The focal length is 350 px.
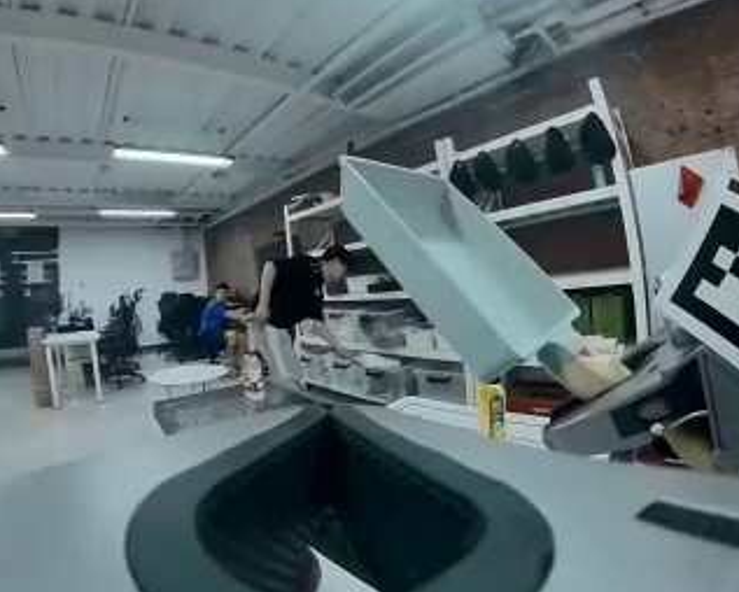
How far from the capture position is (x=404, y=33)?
6.976ft

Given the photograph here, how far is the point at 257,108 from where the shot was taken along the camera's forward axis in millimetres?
3032

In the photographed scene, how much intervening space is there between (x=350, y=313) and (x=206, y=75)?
2.35 metres

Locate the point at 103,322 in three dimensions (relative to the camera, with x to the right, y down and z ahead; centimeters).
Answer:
(-403.8, 54.3, 456.4)

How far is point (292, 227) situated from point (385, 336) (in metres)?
1.75

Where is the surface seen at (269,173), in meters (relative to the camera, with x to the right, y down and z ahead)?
(-1.367, -1.671, 4.480)

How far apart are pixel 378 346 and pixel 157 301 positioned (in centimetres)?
414.0

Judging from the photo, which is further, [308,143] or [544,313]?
[308,143]

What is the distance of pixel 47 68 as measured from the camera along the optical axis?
163.0 cm

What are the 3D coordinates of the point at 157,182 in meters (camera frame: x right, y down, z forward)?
(-3.175, -1.637, 4.503)

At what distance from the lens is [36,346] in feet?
9.65

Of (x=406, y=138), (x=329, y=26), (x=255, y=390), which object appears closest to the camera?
(x=255, y=390)

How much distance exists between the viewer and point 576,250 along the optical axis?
7.505 feet

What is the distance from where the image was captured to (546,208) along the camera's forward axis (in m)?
1.79

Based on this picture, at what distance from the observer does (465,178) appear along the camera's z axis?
2.07 metres

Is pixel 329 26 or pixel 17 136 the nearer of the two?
pixel 329 26

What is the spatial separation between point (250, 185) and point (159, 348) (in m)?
3.19

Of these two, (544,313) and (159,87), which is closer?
(544,313)

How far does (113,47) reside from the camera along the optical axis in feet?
4.80

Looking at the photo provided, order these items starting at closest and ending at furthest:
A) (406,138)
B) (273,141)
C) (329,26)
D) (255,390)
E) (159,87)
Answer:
(255,390), (329,26), (159,87), (406,138), (273,141)

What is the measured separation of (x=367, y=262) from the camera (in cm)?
372.9

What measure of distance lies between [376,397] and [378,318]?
25.76 inches

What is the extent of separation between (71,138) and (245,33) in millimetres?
2500
